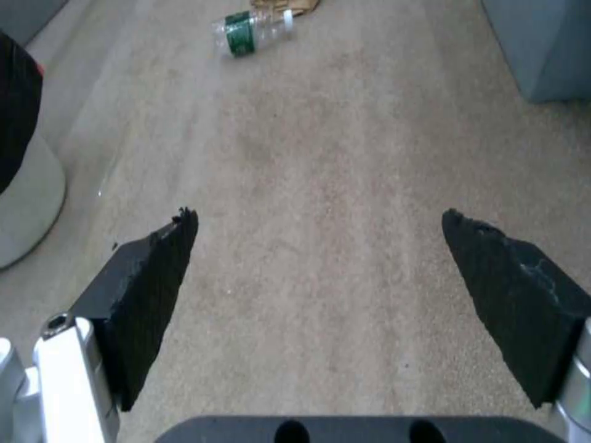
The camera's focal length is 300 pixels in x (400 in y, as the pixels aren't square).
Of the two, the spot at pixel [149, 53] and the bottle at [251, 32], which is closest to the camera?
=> bottle at [251, 32]
